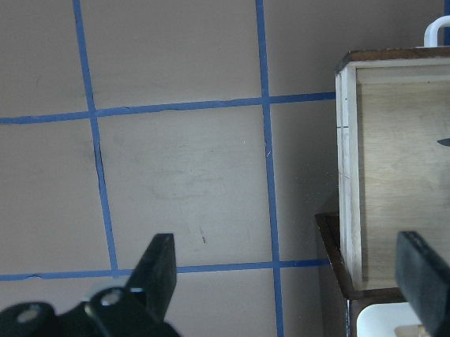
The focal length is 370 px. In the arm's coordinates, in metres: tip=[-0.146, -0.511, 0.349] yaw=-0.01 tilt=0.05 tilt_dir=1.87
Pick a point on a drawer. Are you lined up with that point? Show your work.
Drawer: pixel (347, 179)
Where the gripper would land: (277, 135)
Error right in the picture ≈ 0.066 m
Error up in the picture ≈ -0.024 m
Picture right, in the arm's axes = (cos(yaw), sin(yaw)) = (cos(-0.01), sin(-0.01)) = (1.000, -0.010)
Picture up, in the arm's axes = (-sin(yaw), cos(yaw)) = (0.010, 1.000)
Move = error right × picture right + error up × picture up = 0.066 × (1.000, -0.010) + (-0.024) × (0.010, 1.000) = (0.066, -0.025) m
New position = tip + move = (-0.146, -0.511) + (0.066, -0.025) = (-0.080, -0.536) m
Length of the move = √(0.066² + (-0.025)²) = 0.071 m
Lined up (within 0.02 m)? 0.071 ≥ 0.02, so no
